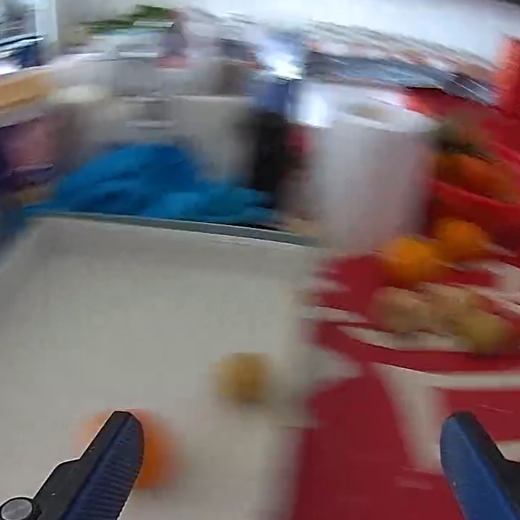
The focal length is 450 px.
* **spatial distance the white tray at (90, 317) to the paper towel roll at (372, 159) (metres):** 0.205
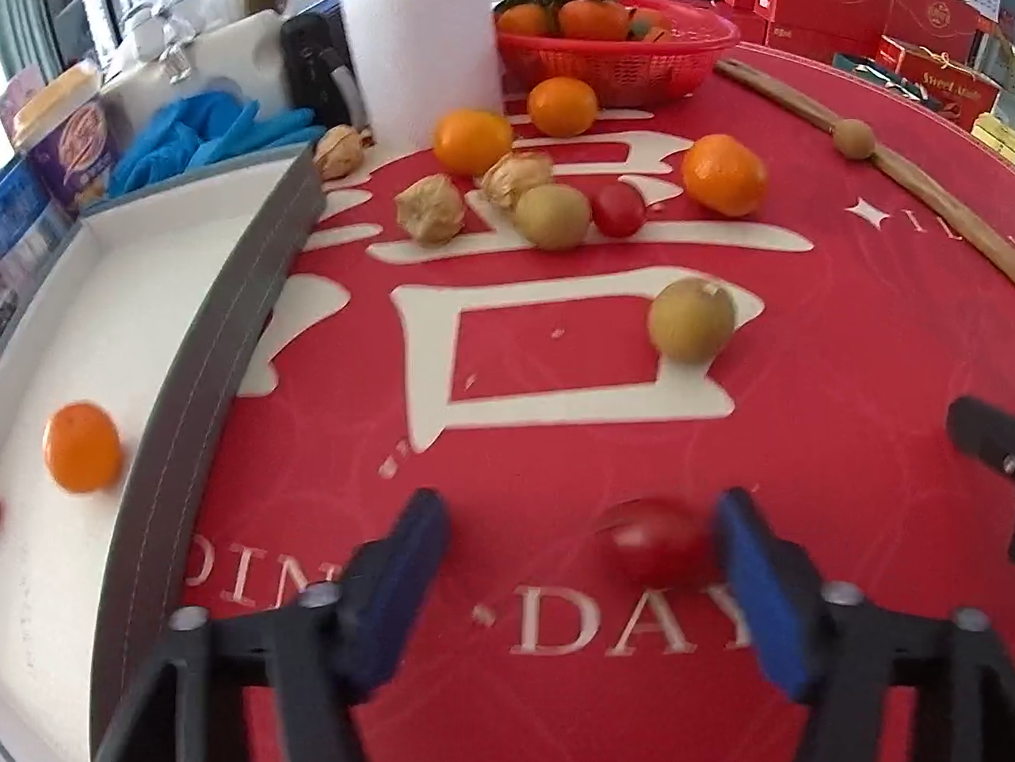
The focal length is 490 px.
* **spatial distance the small red tomato at (620, 209) to the paper towel roll at (421, 30) (metres):** 0.137
